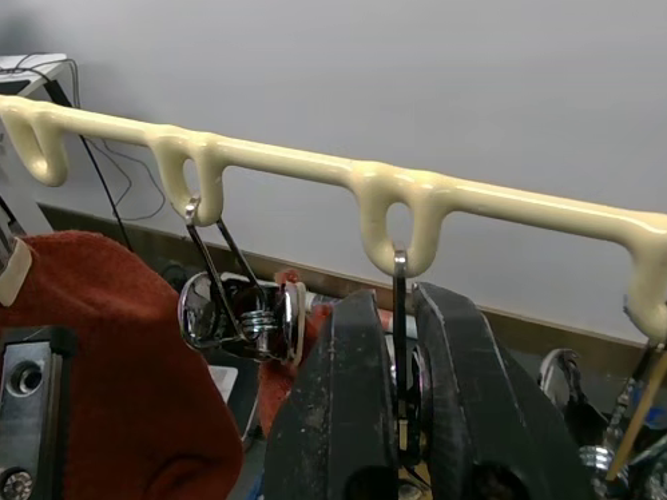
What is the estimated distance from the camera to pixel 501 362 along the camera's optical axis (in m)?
0.07

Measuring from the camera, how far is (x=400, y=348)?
97mm

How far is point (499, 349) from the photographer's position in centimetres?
7.5

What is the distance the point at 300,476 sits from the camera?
6.1 centimetres

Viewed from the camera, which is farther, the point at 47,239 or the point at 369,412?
the point at 47,239

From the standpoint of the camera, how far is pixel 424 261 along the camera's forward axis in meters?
0.11

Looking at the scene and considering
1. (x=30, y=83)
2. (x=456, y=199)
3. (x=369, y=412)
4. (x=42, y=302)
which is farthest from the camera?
(x=30, y=83)

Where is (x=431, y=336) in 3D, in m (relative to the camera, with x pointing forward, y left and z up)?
(0.083, -0.015, -0.014)

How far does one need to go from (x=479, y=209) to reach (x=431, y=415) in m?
0.05

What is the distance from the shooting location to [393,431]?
6.4 cm

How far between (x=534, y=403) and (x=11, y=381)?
0.11 metres

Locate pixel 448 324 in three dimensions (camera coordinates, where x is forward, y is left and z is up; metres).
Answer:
(0.081, -0.018, -0.011)

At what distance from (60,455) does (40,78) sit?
38.78 inches

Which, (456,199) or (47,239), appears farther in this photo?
(47,239)

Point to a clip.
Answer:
(400, 391)

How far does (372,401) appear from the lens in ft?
0.22

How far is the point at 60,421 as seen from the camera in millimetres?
120

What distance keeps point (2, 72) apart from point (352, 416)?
111.9 cm
